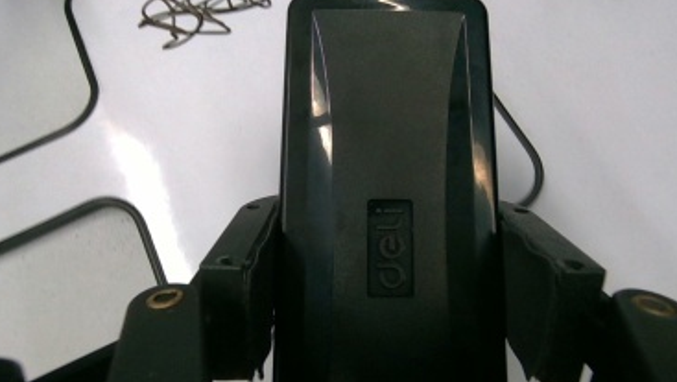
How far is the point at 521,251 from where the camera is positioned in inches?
2.88

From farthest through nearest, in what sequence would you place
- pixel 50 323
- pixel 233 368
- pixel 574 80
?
pixel 574 80 → pixel 50 323 → pixel 233 368

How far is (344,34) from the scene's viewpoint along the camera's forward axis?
83mm

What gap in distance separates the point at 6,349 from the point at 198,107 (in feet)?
0.404

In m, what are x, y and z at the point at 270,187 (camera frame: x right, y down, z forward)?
(-0.029, -0.002, 0.169)

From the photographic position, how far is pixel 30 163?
0.177 m

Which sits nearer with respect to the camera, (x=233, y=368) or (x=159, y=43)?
(x=233, y=368)

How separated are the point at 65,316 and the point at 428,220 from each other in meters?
0.157

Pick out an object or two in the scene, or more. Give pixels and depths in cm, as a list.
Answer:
- black eraser [384, 203]: 7.9 cm

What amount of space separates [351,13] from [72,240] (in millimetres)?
153

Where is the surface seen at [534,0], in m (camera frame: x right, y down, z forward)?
(0.097, -0.094, 0.197)

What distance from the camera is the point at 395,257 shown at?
78 mm

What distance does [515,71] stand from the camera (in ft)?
0.607

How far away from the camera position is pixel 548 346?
0.064m

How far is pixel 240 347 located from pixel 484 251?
0.159 ft

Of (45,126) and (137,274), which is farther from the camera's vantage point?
(45,126)

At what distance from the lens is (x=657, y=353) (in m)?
0.050

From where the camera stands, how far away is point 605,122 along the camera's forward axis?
175mm
